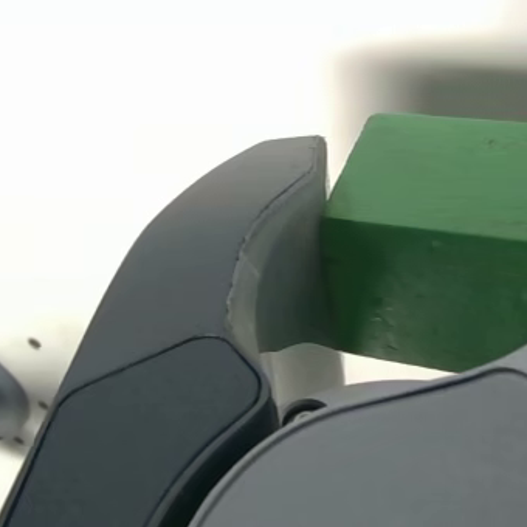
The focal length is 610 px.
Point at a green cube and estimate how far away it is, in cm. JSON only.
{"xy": [433, 225], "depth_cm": 10.1}
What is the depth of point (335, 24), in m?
0.187
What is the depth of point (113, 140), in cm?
24.3
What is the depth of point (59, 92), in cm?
23.6
